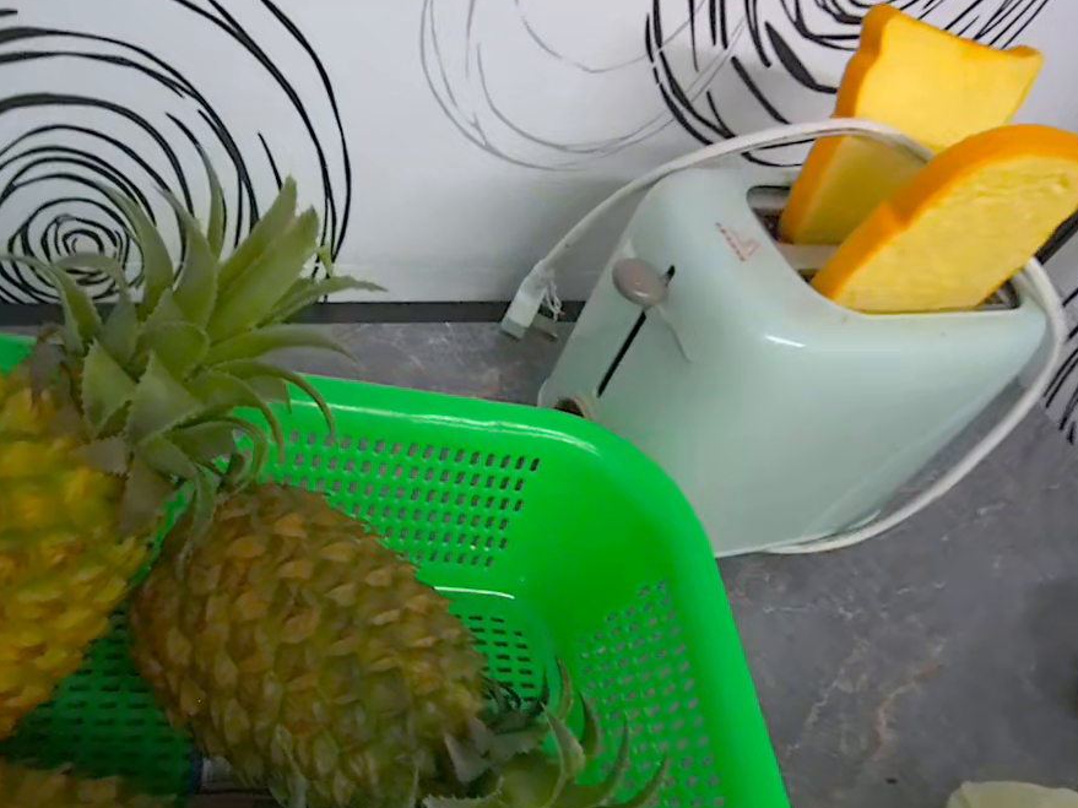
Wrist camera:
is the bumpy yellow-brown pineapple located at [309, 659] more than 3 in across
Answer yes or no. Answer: Yes
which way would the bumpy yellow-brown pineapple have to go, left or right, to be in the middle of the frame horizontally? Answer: Right
